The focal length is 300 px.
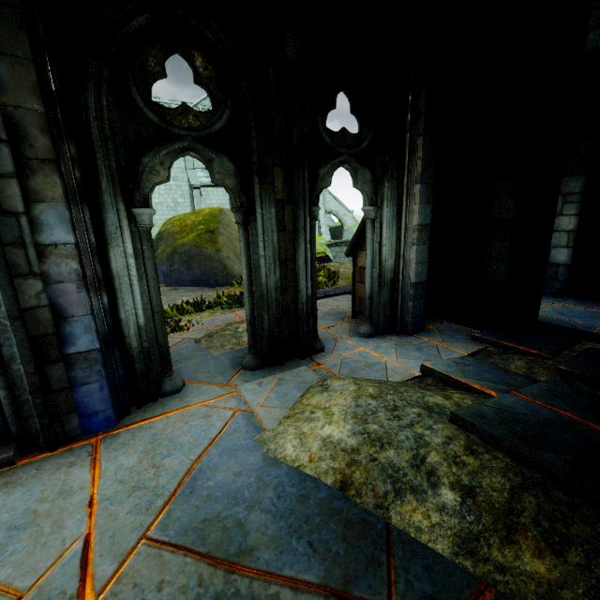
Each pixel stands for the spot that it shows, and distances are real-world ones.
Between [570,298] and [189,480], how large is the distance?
29.8 feet

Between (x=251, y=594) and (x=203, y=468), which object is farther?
(x=203, y=468)

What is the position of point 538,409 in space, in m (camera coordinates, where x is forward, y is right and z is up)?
(2.78, 2.21, -1.01)

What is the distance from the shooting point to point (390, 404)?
2904 mm

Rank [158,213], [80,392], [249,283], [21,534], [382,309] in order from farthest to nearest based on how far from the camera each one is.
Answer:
[158,213] → [382,309] → [249,283] → [80,392] → [21,534]

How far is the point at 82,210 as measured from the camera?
277 centimetres

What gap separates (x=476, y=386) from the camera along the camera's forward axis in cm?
339

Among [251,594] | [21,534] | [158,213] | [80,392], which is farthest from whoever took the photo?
[158,213]

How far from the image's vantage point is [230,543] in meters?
1.96

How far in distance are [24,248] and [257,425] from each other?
2587 mm

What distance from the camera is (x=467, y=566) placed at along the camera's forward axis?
177 centimetres

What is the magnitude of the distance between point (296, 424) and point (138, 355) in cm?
192

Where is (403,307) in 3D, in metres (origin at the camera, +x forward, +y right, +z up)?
(5.27, 1.82, -0.14)

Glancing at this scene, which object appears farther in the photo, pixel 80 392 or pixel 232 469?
pixel 80 392

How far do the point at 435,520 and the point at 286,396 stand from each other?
195 cm

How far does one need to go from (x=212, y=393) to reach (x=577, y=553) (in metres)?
3.35

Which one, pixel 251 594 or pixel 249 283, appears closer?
pixel 251 594

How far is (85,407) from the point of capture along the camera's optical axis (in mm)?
2971

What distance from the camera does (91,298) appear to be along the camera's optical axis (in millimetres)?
2863

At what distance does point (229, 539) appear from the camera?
1.98 meters

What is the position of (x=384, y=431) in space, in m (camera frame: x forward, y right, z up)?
(2.59, 0.73, -1.14)

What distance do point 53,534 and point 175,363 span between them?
2.60 m

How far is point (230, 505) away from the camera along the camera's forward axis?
87.4 inches
